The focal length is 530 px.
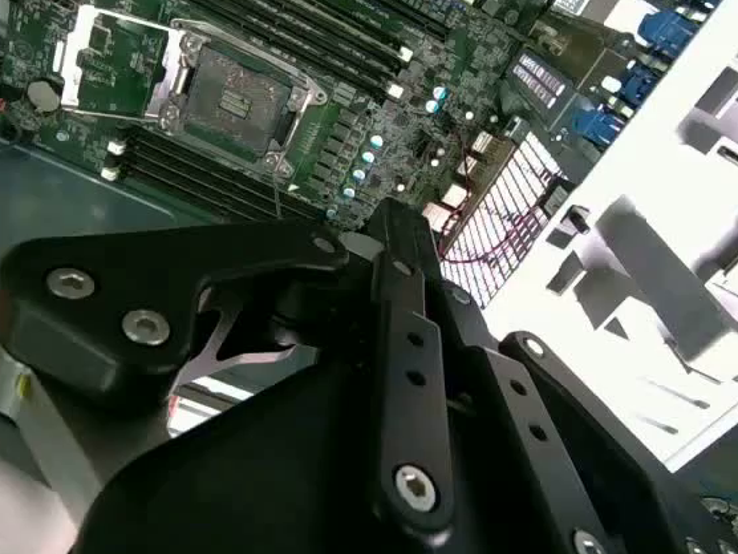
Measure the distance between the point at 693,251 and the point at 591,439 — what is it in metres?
0.36

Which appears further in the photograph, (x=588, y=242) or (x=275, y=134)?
(x=588, y=242)

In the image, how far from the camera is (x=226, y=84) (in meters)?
0.32

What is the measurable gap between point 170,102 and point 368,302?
278mm

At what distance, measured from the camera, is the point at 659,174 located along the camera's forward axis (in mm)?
368

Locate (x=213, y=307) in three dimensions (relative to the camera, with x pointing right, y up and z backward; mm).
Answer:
(-29, -6, -96)

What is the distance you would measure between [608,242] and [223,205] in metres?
0.28

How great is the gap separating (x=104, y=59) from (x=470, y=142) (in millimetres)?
236

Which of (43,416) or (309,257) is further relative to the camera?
(309,257)

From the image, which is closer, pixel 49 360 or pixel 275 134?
pixel 49 360

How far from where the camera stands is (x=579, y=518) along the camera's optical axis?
72mm

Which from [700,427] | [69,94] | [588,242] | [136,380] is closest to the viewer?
[136,380]

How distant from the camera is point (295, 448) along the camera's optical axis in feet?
0.24

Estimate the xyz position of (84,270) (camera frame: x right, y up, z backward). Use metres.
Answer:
(-0.043, 0.001, -0.078)

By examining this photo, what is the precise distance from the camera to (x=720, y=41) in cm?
17.3

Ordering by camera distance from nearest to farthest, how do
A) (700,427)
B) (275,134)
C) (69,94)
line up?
(69,94) → (275,134) → (700,427)

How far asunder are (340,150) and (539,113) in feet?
0.45

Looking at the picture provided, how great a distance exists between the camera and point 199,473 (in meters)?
0.06

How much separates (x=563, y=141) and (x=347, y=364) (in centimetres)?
18.4

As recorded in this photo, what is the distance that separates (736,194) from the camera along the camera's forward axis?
375mm

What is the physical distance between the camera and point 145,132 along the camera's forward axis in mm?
343

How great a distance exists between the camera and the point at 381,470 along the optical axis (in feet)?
0.21

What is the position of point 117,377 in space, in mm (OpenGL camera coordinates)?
(-33, -13, -68)
